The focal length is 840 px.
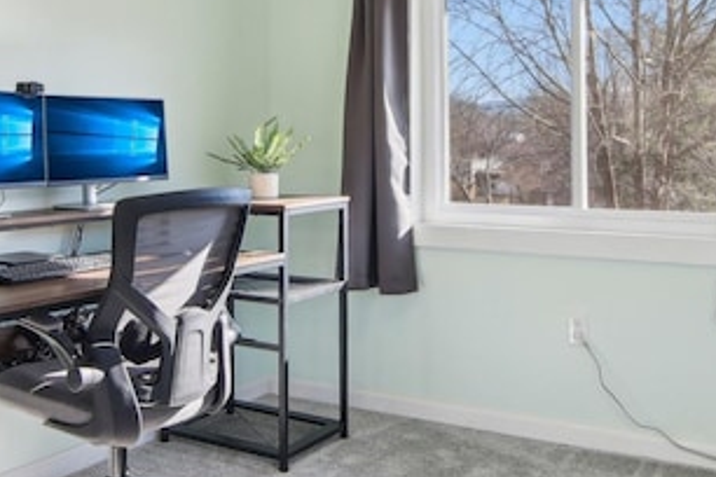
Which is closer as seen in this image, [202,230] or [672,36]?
[202,230]

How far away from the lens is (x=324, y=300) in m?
4.04

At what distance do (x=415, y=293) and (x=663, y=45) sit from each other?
4.88 feet

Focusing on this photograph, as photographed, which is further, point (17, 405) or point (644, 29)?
point (644, 29)

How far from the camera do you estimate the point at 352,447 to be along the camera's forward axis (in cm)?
346

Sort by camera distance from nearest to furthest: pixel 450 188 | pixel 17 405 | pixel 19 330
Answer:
pixel 17 405 → pixel 19 330 → pixel 450 188

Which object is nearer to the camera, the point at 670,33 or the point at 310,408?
the point at 670,33

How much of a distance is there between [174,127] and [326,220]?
33.5 inches

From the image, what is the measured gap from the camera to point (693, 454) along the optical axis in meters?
3.21

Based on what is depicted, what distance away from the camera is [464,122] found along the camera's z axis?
12.2 feet

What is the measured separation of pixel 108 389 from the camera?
229 centimetres

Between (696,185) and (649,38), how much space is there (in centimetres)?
61

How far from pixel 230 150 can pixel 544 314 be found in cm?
162

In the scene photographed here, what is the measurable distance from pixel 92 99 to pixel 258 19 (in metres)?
1.28

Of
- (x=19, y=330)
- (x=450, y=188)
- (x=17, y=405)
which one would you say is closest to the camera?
(x=17, y=405)

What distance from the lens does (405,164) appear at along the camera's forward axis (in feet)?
12.2

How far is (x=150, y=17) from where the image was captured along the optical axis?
348 centimetres

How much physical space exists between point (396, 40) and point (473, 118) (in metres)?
0.49

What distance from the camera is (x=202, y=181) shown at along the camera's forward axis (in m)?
3.82

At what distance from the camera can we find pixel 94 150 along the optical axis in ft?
9.87

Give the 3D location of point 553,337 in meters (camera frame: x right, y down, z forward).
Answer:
(0.80, 0.40, 3.47)

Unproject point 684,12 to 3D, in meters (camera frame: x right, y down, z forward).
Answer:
(1.28, -0.88, 3.18)

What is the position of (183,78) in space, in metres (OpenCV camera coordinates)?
(-0.76, -0.71, 3.66)
